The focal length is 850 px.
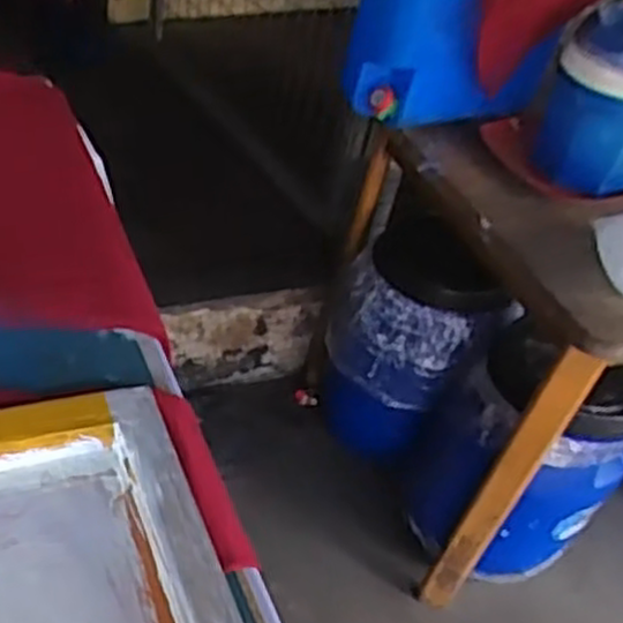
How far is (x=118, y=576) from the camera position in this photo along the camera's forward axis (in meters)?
0.642

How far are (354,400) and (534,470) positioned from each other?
0.542 m

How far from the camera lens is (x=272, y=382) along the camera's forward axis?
2.113 metres

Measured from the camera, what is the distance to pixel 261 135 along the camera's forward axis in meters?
2.319

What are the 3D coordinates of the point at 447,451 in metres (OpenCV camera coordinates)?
(0.248, 0.271, 1.671)

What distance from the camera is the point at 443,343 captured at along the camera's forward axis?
171.0cm

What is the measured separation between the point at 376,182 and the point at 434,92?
0.266 metres

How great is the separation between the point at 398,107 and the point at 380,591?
0.948 metres

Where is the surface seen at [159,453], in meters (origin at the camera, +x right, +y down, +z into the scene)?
(-0.127, 0.120, 0.706)

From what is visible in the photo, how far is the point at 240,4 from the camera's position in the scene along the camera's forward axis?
2.340 meters

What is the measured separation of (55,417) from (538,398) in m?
0.922

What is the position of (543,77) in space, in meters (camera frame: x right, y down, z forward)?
(0.354, -0.356, 1.586)

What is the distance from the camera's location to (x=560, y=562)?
183.6 centimetres

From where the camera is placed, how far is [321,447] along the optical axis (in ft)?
6.715

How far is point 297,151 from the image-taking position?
2202mm

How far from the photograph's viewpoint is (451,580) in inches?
67.46
